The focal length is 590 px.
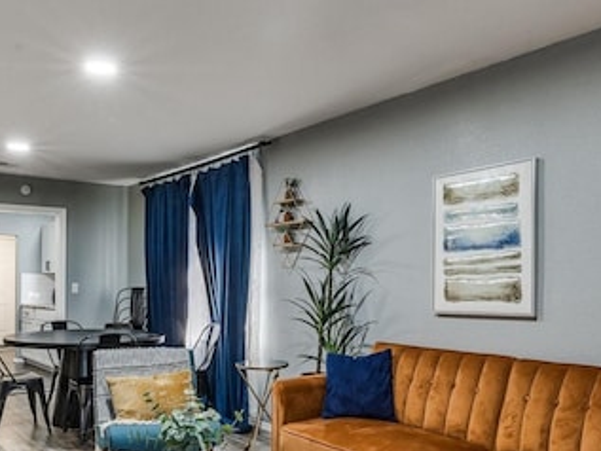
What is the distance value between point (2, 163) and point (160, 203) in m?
1.65

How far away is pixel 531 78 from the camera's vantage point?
3.50 metres

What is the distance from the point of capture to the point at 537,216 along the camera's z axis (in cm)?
337

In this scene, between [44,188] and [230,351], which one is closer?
[230,351]

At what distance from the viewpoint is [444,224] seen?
12.3 feet

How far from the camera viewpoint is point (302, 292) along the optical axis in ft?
15.2

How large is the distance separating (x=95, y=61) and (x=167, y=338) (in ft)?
11.2

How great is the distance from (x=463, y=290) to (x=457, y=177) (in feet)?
2.19

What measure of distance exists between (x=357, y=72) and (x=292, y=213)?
4.60 feet

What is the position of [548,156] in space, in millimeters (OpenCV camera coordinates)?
(1242, -328, 3387)

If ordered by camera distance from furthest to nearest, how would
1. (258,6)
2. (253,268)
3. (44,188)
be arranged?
(44,188) → (253,268) → (258,6)

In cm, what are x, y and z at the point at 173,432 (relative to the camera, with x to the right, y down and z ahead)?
(-45, 73, 196)

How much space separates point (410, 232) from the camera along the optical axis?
13.0 ft

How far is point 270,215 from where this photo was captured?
501 cm

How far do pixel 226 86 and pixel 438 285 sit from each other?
1.78m

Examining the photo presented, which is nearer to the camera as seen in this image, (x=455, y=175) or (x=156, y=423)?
(x=156, y=423)

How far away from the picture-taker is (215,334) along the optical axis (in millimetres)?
5139

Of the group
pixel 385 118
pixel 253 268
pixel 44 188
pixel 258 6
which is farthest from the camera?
pixel 44 188

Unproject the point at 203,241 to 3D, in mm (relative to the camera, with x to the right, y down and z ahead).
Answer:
(-936, 162, 5568)

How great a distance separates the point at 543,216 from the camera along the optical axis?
336 cm

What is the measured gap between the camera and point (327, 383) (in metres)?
3.52

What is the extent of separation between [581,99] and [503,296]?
1043mm

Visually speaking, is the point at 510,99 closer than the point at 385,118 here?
Yes
